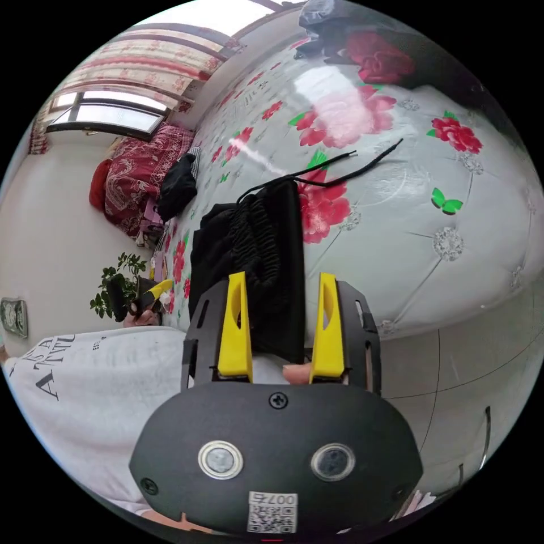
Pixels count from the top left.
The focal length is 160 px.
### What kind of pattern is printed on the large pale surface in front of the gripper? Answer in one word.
Floral

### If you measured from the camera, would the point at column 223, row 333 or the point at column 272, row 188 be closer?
point at column 223, row 333

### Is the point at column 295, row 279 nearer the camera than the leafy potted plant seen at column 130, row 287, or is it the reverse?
point at column 295, row 279

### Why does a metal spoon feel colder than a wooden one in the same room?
Metal conducts heat away from your hand faster than wood does.

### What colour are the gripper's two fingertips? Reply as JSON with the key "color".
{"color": "yellow"}

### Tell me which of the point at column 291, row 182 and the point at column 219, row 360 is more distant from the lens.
point at column 291, row 182

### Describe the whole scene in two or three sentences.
A gripper is held over a black piece of fabric with a drawstring, which lies at the edge of a glossy surface decorated with flowers. A person in a white top with dark lettering is at the lower left, near a leafy plant. Further back are a dark red patterned cloth, and windows with patterned curtains.

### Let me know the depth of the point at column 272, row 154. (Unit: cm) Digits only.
27

